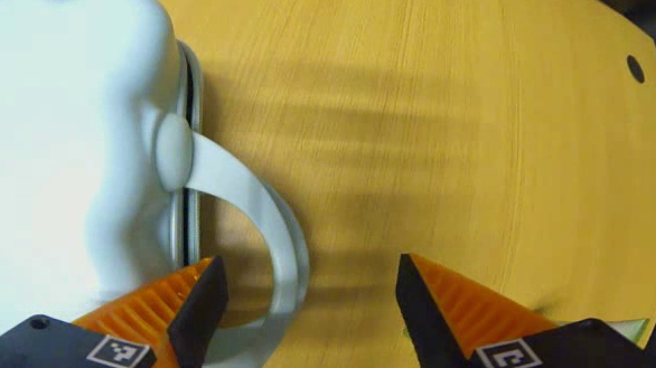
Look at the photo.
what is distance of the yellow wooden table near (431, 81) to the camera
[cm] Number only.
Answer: 29.1
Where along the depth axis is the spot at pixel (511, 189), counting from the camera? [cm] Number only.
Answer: 29.2
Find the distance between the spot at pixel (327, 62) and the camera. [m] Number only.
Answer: 0.271
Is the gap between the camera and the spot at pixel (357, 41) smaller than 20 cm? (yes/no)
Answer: no
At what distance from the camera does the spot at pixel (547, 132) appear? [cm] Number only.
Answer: 30.9
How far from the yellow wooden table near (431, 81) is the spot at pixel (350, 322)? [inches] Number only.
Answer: 9.1
